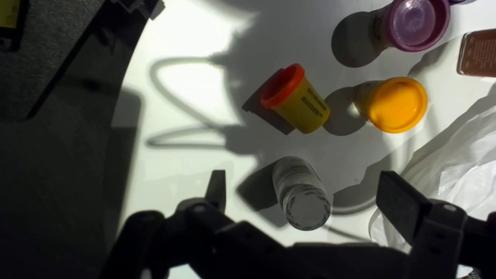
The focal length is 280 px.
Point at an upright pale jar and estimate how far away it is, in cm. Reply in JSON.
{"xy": [306, 205], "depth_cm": 24.3}
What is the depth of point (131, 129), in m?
0.308
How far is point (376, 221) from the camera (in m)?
0.336
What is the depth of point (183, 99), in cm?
30.1
